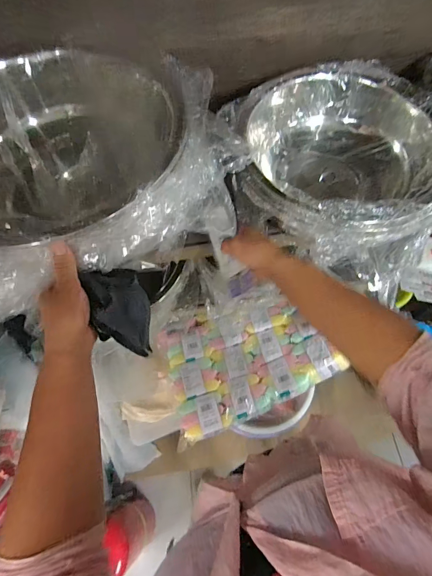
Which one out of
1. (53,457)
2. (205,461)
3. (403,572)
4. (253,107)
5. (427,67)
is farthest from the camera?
(205,461)

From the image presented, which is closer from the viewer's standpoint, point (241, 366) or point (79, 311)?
point (79, 311)

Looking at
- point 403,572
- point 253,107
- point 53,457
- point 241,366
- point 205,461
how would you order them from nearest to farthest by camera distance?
point 403,572, point 53,457, point 253,107, point 241,366, point 205,461

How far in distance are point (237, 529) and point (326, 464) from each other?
0.08m

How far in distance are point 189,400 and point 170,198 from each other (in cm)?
64.9

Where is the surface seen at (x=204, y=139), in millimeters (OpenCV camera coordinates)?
(-16, -210, 464)

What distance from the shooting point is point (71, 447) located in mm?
351

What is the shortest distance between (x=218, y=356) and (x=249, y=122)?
2.082 ft

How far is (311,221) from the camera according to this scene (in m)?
0.45

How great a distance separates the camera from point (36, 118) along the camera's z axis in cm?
52.2

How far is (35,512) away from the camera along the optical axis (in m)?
0.33

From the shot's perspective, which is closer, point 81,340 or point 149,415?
point 81,340

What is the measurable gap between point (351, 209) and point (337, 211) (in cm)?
1.7

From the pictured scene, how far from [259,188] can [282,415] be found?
855 mm

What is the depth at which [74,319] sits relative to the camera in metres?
0.37

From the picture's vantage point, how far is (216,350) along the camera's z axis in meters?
0.97

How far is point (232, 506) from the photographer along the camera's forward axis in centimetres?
28.2

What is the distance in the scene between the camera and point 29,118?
1.703ft

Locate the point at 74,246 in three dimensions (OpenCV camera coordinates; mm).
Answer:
(-159, -48, 386)

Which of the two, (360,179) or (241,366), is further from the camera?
(241,366)

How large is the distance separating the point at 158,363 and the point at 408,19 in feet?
3.15

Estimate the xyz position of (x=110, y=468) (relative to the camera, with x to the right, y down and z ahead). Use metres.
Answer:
(-0.338, 0.579, 1.152)

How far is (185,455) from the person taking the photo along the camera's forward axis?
49.77 inches
